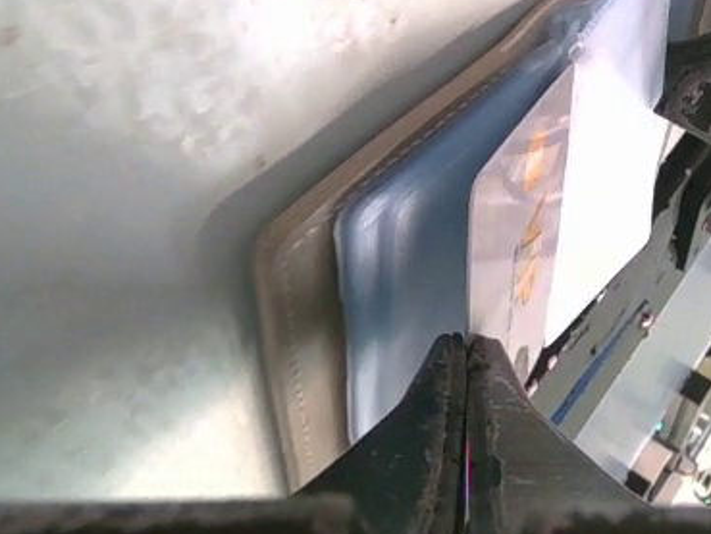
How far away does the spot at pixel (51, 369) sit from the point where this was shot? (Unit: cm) about 10.3 cm
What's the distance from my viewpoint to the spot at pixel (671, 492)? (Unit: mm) about 954 mm
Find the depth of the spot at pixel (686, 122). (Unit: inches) about 7.5 in
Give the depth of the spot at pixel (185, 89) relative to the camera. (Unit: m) about 0.096 m
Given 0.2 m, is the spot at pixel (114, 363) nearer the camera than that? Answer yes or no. yes
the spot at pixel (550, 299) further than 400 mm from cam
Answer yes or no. no
